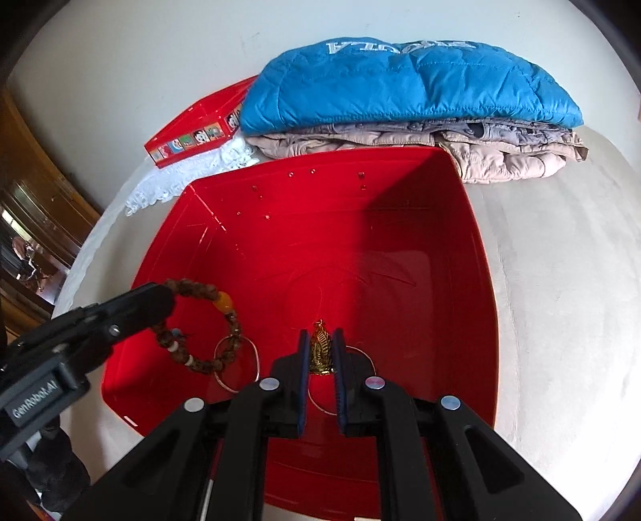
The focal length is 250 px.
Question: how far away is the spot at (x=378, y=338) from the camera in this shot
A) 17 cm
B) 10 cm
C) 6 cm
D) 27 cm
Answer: A)

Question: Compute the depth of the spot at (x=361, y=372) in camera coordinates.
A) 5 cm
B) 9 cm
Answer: B)

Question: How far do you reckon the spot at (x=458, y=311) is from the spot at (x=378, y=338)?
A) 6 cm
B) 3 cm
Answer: A)

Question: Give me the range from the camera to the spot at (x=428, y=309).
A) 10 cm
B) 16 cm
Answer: B)

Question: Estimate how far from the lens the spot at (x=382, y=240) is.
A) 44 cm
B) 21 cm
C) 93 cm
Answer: B)

